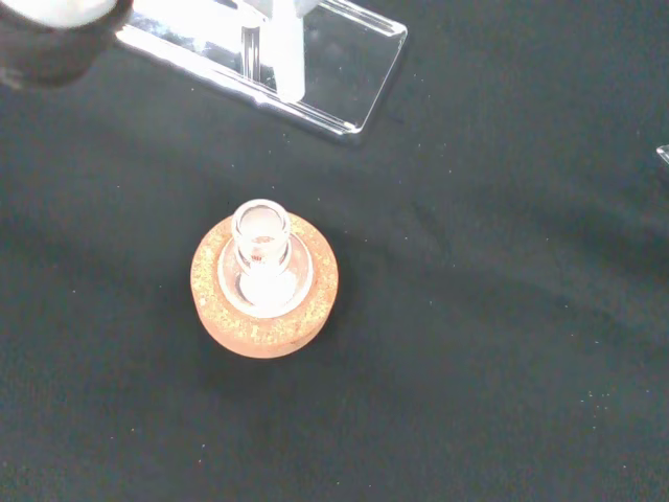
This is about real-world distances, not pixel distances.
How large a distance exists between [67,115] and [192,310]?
147 millimetres

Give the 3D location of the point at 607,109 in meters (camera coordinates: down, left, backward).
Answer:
(-0.102, -0.192, -0.457)

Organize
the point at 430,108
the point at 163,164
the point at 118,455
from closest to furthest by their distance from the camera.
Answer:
the point at 118,455 → the point at 163,164 → the point at 430,108

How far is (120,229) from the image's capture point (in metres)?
0.372

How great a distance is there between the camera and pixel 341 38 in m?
0.447

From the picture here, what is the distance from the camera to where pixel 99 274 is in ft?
1.181

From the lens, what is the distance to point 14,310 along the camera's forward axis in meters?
0.346

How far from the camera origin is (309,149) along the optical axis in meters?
0.410

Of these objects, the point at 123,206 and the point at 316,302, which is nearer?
the point at 316,302

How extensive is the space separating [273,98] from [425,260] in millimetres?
146

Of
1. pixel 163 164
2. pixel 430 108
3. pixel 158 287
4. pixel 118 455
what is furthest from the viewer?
pixel 430 108

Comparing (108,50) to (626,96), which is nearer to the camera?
(108,50)

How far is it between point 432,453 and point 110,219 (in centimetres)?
22.6

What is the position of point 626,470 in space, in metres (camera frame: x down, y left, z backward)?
(0.123, -0.162, -0.362)

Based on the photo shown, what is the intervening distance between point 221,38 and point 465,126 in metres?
0.175

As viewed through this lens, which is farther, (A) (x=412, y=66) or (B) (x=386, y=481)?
(A) (x=412, y=66)

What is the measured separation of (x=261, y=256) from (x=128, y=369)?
0.366ft

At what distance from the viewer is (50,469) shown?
32.0 centimetres

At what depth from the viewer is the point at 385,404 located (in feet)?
1.168

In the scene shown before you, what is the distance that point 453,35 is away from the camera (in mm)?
463

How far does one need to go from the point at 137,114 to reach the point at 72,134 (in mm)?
40

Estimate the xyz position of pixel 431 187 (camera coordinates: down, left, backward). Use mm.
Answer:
(-42, -61, -412)

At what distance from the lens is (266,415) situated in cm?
34.4
